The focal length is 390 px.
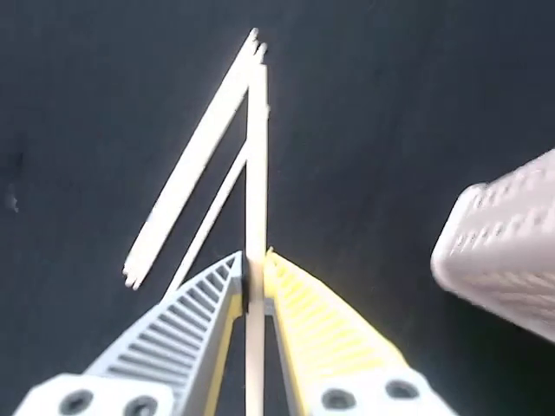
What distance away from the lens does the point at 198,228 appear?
28.5 centimetres

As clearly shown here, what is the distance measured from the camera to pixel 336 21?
1.011ft

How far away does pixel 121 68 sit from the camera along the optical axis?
316 mm

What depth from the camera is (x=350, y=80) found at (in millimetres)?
298

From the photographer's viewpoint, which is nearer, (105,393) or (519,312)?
(105,393)

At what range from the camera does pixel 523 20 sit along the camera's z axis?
296 mm

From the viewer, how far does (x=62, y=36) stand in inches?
12.84

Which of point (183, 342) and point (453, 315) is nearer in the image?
point (183, 342)

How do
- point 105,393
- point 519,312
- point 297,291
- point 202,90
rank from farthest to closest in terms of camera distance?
point 202,90 → point 519,312 → point 297,291 → point 105,393

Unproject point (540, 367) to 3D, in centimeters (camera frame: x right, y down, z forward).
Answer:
(17.2, 10.4, 24.7)

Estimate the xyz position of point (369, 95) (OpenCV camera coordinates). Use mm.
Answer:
(76, -81, 295)

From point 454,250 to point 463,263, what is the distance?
16 millimetres

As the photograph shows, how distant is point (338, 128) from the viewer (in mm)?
292

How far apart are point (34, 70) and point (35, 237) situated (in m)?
0.138

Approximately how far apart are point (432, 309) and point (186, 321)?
8.26 inches

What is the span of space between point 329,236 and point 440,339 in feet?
0.318

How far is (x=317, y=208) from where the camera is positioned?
11.06 inches

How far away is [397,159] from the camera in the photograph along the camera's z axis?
28.3 centimetres

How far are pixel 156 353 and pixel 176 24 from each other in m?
0.296

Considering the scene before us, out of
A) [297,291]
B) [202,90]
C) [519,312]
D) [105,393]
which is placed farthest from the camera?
[202,90]

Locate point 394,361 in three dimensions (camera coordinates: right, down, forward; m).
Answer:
(0.027, 0.034, 0.085)

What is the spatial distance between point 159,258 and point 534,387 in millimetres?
259
